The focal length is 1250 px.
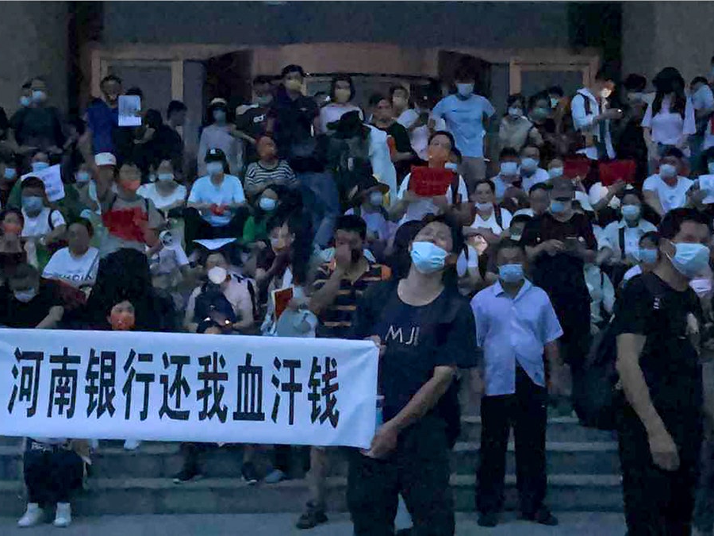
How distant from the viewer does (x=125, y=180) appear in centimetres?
1167

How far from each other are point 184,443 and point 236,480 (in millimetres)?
479

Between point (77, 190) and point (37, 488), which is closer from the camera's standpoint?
point (37, 488)

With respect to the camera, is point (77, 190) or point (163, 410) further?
point (77, 190)

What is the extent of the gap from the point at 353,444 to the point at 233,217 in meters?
5.27

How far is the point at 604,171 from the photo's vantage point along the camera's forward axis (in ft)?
41.4

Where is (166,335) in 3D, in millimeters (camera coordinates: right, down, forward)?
(-1016, 361, 6685)

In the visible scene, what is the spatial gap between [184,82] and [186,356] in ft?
36.3

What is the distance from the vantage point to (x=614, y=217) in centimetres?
1175

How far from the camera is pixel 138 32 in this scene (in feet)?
57.0

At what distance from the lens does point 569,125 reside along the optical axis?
1399 centimetres

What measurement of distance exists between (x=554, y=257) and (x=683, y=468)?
14.6 ft

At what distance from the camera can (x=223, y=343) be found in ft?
21.9

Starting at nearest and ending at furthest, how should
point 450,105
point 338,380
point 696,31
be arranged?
1. point 338,380
2. point 450,105
3. point 696,31

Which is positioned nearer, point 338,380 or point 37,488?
point 338,380

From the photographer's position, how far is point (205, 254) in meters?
10.8

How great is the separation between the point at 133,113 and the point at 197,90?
4.05m

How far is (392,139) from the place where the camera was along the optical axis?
12507 mm

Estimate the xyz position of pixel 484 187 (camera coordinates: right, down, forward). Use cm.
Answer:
(116, -74, 1144)

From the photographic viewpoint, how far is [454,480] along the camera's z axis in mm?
9270

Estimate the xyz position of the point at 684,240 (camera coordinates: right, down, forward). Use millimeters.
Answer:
(1527, -130, 5872)

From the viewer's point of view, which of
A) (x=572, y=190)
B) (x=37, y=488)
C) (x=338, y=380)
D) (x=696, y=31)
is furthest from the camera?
(x=696, y=31)

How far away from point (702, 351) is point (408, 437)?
1500mm
